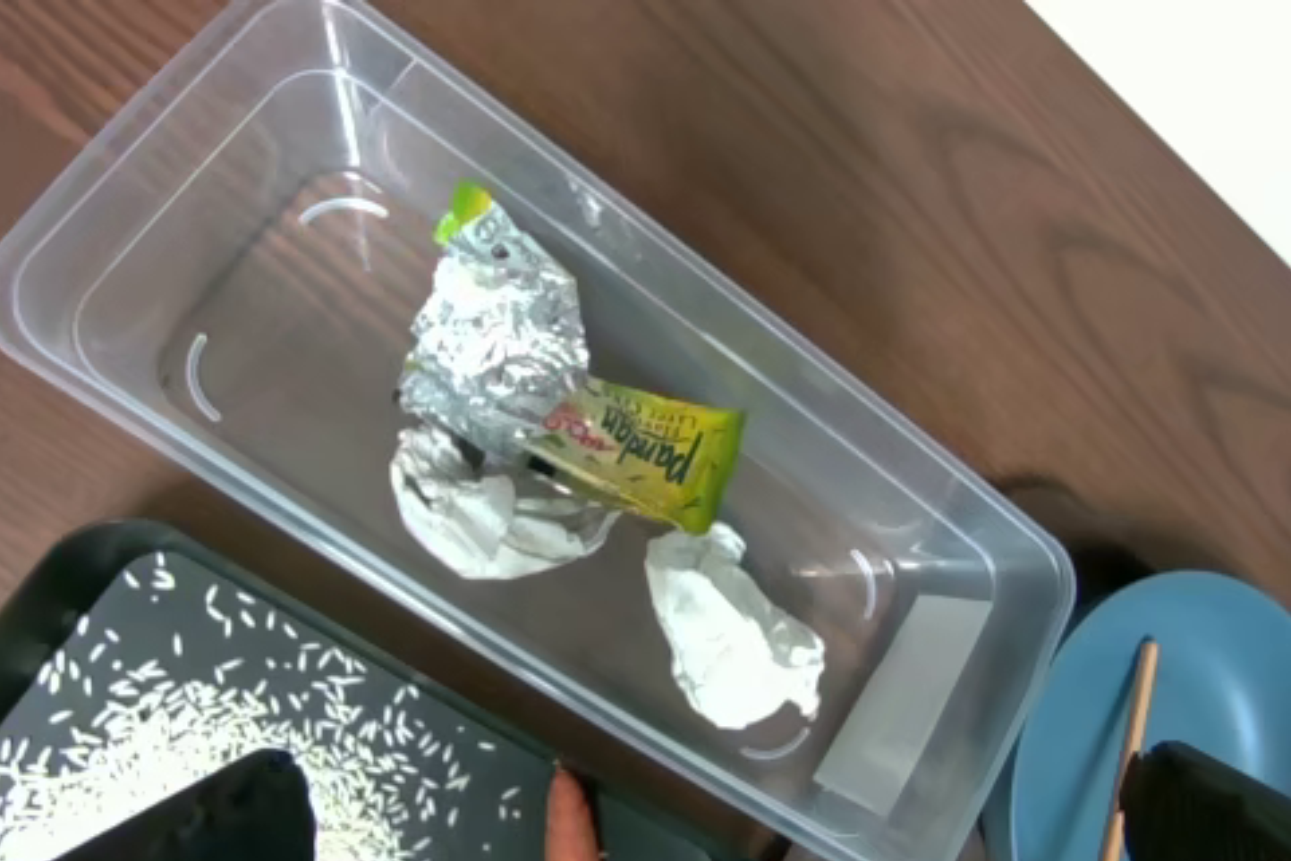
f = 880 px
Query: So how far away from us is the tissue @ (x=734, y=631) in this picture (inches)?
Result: 12.9
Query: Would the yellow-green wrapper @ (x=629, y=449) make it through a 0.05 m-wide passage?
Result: No
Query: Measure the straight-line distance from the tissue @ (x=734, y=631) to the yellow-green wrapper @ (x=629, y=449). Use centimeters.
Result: 7.9
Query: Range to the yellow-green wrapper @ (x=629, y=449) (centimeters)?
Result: 31.9
